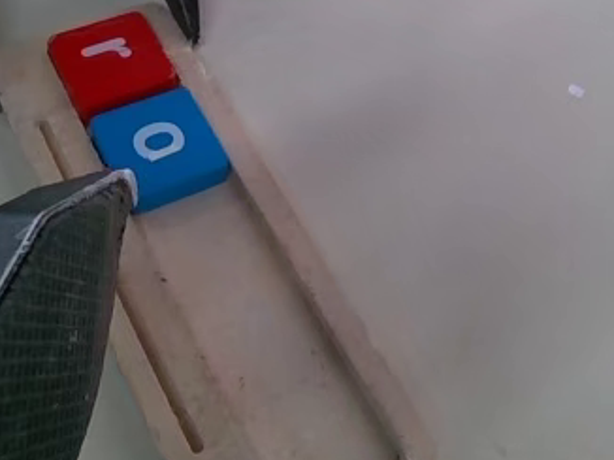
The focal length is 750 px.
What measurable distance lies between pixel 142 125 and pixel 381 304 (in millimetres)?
87

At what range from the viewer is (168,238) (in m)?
0.210

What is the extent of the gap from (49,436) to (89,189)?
0.030m

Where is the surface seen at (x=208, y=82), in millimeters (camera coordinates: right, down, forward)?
(-32, -47, 235)

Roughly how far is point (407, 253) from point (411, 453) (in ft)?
0.189

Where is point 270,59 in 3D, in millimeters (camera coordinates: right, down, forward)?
(-13, -59, 252)

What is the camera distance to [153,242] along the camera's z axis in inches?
8.23

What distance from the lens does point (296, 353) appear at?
7.89 inches

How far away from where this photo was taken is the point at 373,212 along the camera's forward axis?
0.745 feet

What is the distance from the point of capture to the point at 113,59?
8.97 inches

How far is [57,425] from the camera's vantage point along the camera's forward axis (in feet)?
0.254

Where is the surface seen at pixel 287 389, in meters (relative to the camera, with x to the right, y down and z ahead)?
(-0.005, 0.041, 0.196)

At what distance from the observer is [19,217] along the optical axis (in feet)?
0.255

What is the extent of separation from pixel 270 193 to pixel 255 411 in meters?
0.063

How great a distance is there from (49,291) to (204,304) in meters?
0.129

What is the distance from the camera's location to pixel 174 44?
9.43 inches

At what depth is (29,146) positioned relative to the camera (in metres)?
0.220

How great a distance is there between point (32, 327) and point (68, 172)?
155 millimetres
